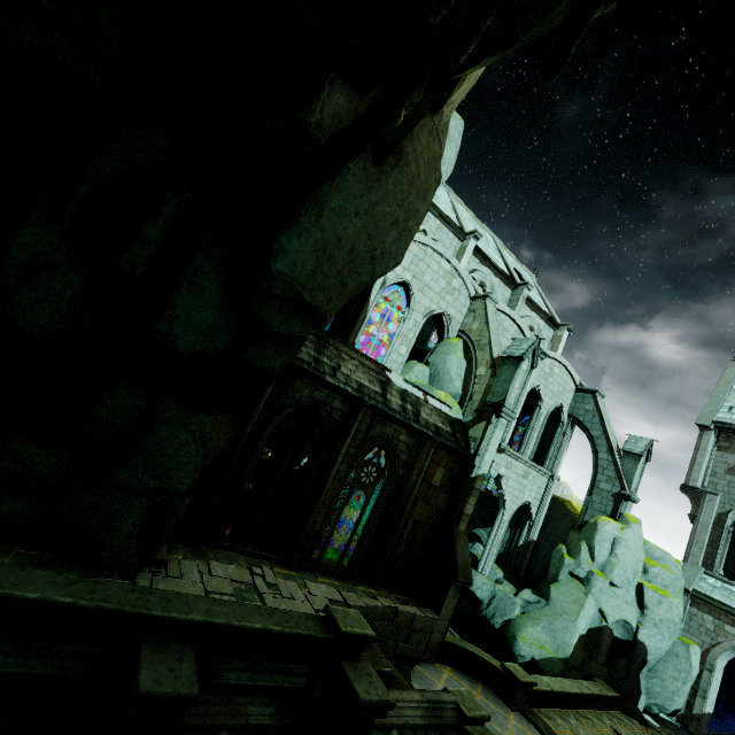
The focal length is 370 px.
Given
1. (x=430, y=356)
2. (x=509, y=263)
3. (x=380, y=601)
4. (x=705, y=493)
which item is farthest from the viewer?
(x=509, y=263)

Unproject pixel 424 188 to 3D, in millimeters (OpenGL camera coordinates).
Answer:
(1575, 4947, -10180)

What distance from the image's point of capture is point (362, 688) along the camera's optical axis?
23.8ft

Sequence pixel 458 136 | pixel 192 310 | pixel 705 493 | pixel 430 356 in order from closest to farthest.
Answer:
1. pixel 192 310
2. pixel 458 136
3. pixel 430 356
4. pixel 705 493

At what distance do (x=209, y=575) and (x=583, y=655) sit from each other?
60.6 feet

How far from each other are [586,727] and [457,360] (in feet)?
48.9

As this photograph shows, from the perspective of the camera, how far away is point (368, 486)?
1310cm

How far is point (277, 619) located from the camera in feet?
24.0

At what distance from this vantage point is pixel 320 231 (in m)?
7.93

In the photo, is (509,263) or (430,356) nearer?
(430,356)

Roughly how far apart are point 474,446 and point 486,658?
7739 millimetres

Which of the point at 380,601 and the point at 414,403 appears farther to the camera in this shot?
the point at 414,403

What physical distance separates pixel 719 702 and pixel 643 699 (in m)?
10.3

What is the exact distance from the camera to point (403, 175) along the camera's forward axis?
29.4 feet

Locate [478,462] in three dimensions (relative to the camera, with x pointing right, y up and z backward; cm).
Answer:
(450, -385, -1493)

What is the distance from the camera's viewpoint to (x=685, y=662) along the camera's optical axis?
683 inches

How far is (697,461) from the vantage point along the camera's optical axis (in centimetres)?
2281

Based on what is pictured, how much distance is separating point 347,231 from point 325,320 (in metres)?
2.29

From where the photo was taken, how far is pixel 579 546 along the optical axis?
774 inches

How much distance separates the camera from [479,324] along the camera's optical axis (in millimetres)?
18703

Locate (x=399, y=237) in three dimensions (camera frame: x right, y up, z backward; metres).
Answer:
(0.86, 3.54, -9.98)

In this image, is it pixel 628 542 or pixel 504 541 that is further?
pixel 504 541

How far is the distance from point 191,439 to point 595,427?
2399cm
